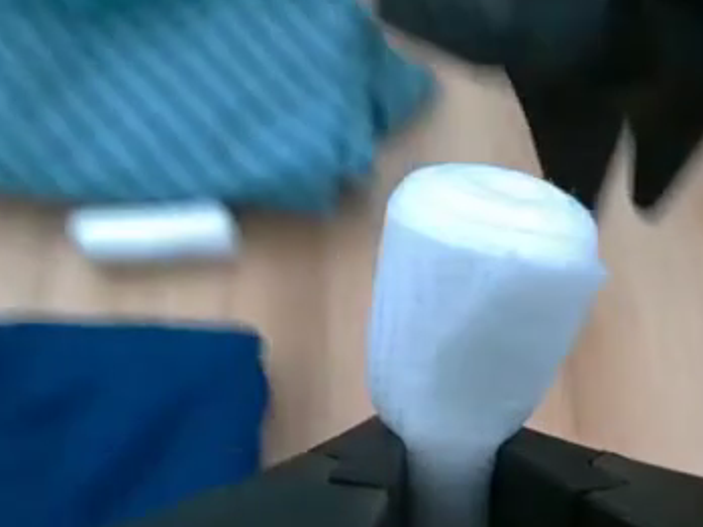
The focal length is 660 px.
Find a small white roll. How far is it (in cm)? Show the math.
Position in the image: (172, 231)
Endpoints: (71, 236), (235, 229)
Size in the image = sqrt((235 - 71)^2 + (236 - 229)^2) = 164 px
True size: about 8.1 cm
Distance = focal length * true size / size in the image = 660 * 8.1 / 164 = 32.6 cm
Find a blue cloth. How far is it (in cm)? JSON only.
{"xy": [118, 85], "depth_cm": 32.4}
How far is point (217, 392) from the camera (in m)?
0.269
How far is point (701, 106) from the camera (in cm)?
21.5
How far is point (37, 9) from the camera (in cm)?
30.9
